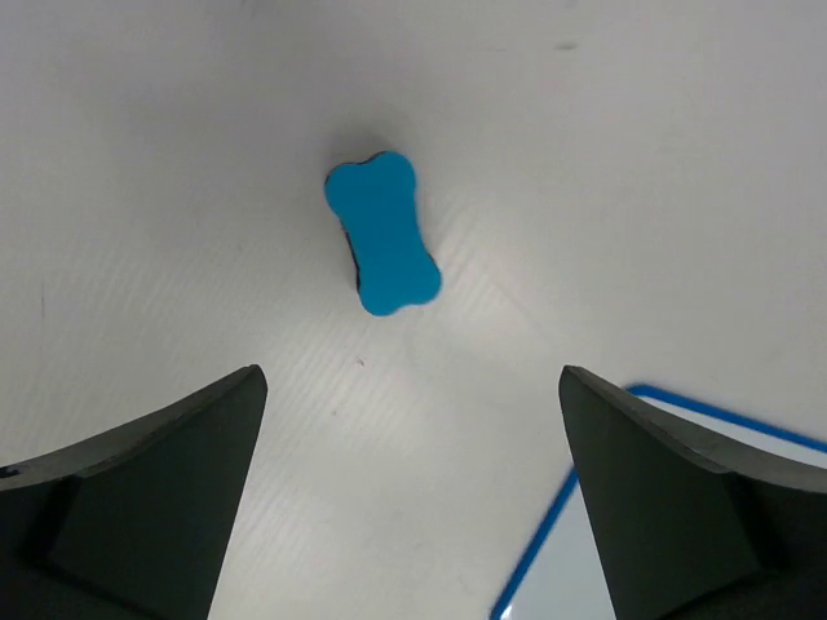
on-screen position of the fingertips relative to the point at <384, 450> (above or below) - Above.
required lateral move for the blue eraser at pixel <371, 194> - Left.
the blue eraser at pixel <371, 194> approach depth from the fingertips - 115 mm.
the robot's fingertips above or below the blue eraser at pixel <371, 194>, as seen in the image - Below.
